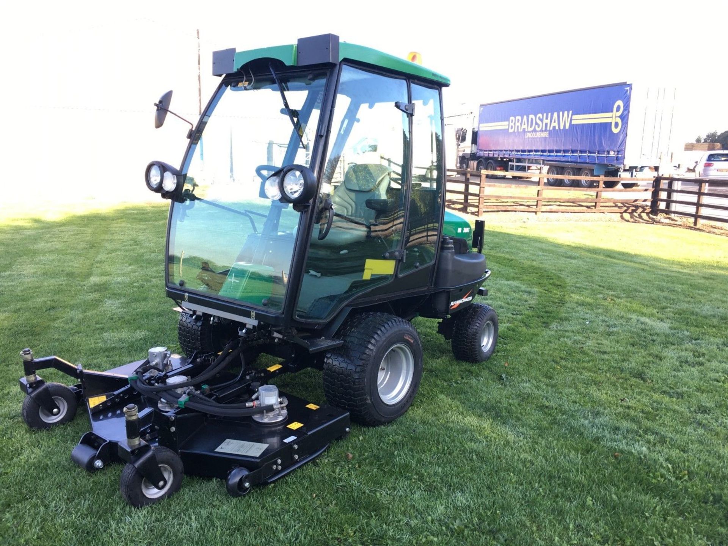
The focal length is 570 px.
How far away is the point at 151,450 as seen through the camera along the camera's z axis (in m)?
2.59

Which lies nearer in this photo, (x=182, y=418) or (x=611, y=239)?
(x=182, y=418)

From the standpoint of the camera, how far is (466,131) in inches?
1238

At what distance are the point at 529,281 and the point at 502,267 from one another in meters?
0.85

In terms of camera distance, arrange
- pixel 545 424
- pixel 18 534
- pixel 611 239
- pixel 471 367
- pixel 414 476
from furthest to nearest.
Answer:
pixel 611 239
pixel 471 367
pixel 545 424
pixel 414 476
pixel 18 534

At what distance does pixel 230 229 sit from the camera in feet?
11.4

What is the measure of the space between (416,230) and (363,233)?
50 centimetres

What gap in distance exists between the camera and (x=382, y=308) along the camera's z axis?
3949 mm

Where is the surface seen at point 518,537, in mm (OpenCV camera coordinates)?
(699, 1197, 2576)

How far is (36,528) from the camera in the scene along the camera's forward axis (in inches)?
98.5

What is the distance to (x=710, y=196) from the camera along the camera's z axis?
13.9 m

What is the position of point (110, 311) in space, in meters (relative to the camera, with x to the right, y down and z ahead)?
(-2.58, 0.39, 5.80)

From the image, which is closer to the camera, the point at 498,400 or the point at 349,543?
the point at 349,543

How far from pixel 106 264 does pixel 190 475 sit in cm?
581

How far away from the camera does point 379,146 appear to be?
11.6ft

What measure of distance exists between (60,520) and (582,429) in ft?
9.68

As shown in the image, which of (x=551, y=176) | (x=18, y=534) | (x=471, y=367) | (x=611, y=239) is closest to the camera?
(x=18, y=534)

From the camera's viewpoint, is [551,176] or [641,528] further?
[551,176]

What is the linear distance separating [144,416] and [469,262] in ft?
8.34

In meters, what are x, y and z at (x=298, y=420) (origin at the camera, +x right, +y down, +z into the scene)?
(-0.37, 0.82, 3.16)

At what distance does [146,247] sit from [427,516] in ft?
24.9

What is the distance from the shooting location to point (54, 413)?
132 inches

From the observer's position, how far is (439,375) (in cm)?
447
